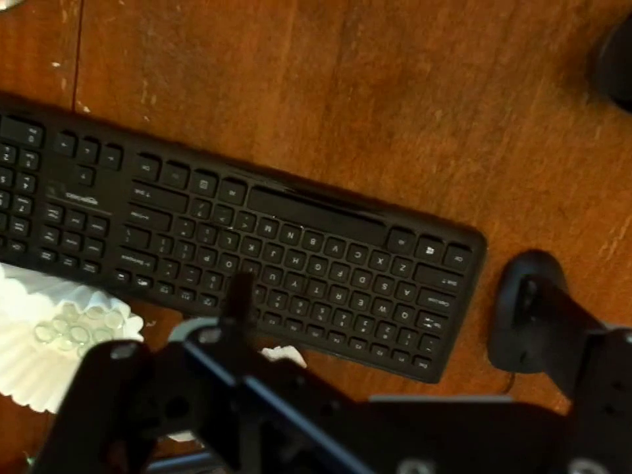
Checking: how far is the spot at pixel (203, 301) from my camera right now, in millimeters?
Around 405 millimetres

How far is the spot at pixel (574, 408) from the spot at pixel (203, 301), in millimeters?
Around 350 millimetres

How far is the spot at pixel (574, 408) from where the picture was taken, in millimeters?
Around 86 millimetres

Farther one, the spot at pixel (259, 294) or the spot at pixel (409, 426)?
The spot at pixel (259, 294)

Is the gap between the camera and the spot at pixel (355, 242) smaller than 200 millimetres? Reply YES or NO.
NO

